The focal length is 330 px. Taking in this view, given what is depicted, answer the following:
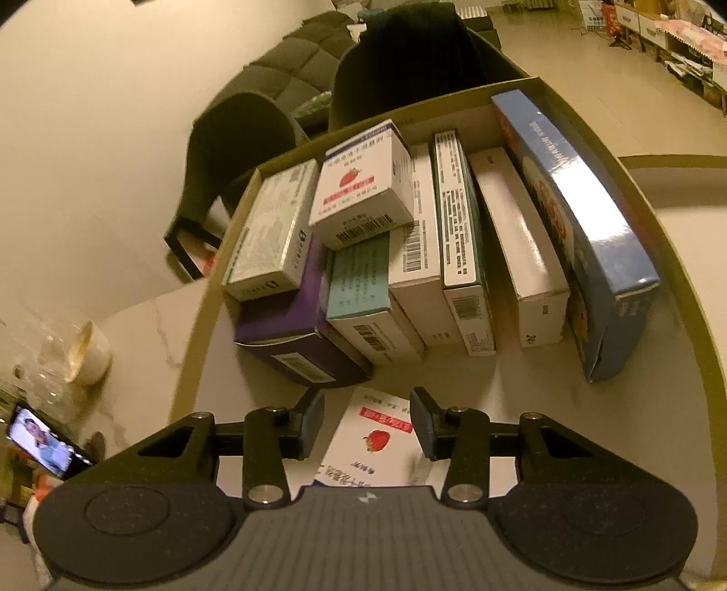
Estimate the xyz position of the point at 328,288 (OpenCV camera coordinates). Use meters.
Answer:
(-0.023, -0.015, 0.205)

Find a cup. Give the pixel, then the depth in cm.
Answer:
(89, 355), 41.1 cm

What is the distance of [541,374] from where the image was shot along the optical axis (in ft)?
0.637

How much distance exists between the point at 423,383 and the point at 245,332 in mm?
124

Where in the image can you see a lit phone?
(41, 441)

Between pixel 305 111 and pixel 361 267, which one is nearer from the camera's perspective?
pixel 361 267

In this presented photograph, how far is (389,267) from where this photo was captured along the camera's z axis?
0.187 meters

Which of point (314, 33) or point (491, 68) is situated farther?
point (314, 33)

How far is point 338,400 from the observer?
0.819 ft

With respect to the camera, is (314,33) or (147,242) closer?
(147,242)

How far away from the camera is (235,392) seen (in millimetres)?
206

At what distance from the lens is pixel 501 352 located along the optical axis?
0.701 ft

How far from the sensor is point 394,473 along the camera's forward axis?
180mm

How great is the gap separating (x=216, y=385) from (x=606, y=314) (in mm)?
210

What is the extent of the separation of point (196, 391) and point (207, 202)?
1.027 metres

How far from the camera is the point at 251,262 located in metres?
0.208

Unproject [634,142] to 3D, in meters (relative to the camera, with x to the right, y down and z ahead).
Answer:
(1.384, -0.882, 1.177)

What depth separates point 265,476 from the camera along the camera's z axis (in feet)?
0.201

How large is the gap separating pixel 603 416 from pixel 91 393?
0.709m
